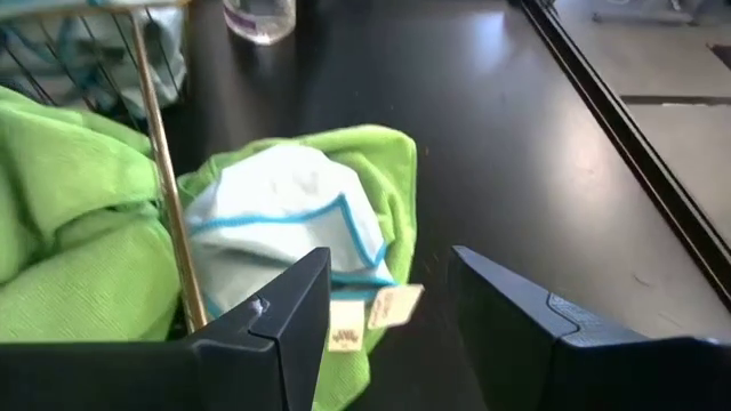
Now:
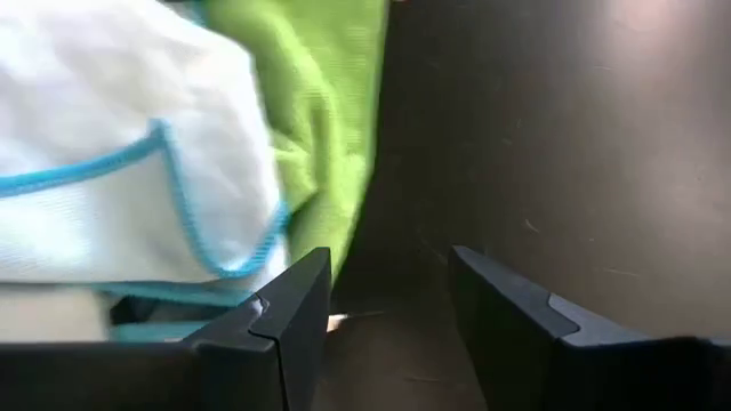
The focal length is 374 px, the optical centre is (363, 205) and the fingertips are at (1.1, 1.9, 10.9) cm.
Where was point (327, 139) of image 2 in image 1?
[397, 215]
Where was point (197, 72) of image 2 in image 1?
[340, 180]
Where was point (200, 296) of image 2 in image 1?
[357, 278]
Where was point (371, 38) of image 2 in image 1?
[410, 171]
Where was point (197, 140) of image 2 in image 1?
[353, 204]
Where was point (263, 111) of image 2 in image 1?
[368, 201]
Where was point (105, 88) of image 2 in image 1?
[303, 185]
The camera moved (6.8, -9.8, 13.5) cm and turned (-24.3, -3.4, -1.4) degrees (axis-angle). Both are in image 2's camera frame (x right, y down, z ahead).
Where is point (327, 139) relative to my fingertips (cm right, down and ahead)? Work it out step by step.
Same point in image 1: (397, 215)
Lens distortion: small
Corrected for the turn = (397, 215) rotated by (24.3, 3.4, 1.4) degrees = (425, 49)
Shift in x = 425 − 327 = 98 px
Pixels from centre = 425 − 363 = 62 px
Depth = (focal length × move right − pixels from centre × move ahead) ÷ shift = (374 × 6.8 − 62 × 13.5) ÷ 98 = (2543.2 − 837) ÷ 98 = 1706.2 ÷ 98 = 17.4 cm
Right of the camera = (x − centre x) × depth ÷ focal length = (327 − 363) × 17.4 ÷ 374 = -1.7 cm
Down from the camera = (y − centre y) × depth ÷ focal length = (139 − 205) × 17.4 ÷ 374 = -3.1 cm
From the fingertips = (right, down, depth) − fingertips = (-1.7, -3.1, 17.4) − (1.1, 1.9, 10.9) = (-2.8, -5.0, 6.5) cm
Between the fingers? no
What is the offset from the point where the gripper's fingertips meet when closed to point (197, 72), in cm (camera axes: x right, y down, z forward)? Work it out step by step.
Same point in image 1: (340, 180)
Lens distortion: small
Corrected for the turn = (340, 180) rotated by (24.3, 3.4, 1.4) degrees = (364, 5)
Shift in x = 364 − 197 = 167 px
Pixels from centre = 364 − 363 = 1 px
Depth = (focal length × move right − pixels from centre × move ahead) ÷ shift = (374 × 6.8 − 1 × 13.5) ÷ 167 = (2543.2 − 13.5) ÷ 167 = 2529.7 ÷ 167 = 15.1 cm
Right of the camera = (x − centre x) × depth ÷ focal length = (197 − 363) × 15.1 ÷ 374 = -6.7 cm
Down from the camera = (y − centre y) × depth ÷ focal length = (72 − 205) × 15.1 ÷ 374 = -5.4 cm
From the fingertips = (right, down, depth) − fingertips = (-6.7, -5.4, 15.1) − (1.1, 1.9, 10.9) = (-7.8, -7.3, 4.2) cm
Between the fingers? no
